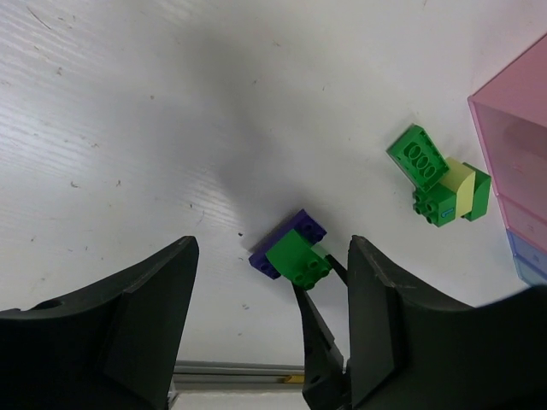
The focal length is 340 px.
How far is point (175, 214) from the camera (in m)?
0.247
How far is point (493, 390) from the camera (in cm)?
4.5
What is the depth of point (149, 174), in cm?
22.4
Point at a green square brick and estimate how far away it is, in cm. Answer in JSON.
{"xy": [293, 258], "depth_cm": 26.8}
